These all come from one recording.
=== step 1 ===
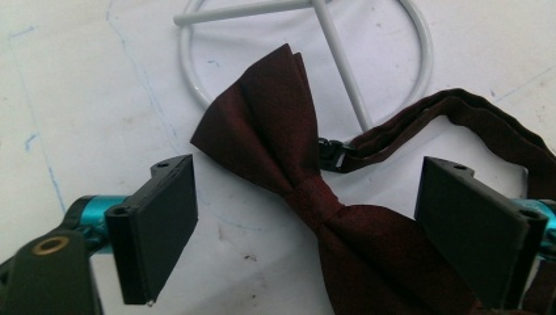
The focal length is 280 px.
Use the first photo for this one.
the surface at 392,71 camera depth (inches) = 5.9
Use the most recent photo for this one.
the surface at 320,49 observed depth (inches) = 6.1
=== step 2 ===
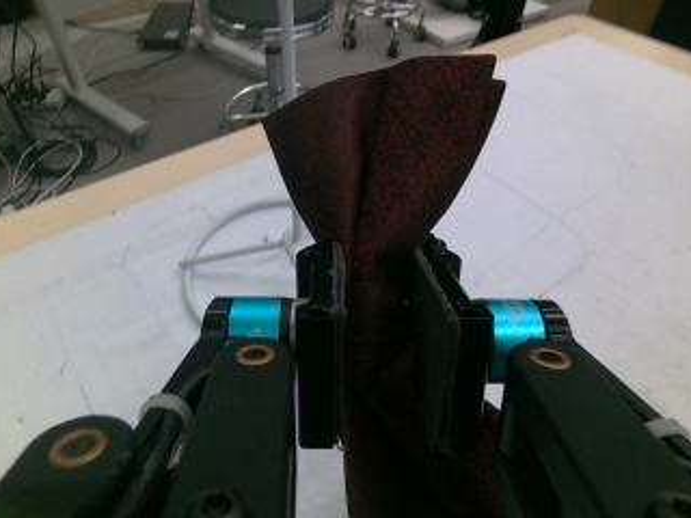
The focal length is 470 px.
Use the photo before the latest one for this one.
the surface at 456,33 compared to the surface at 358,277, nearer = surface at 358,277
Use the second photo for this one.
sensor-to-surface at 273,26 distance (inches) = 41.2
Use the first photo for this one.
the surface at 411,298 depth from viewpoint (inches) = 3.6
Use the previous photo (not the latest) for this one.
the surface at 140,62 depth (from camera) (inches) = 5.9
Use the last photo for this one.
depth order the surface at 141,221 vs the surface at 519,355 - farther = surface at 141,221
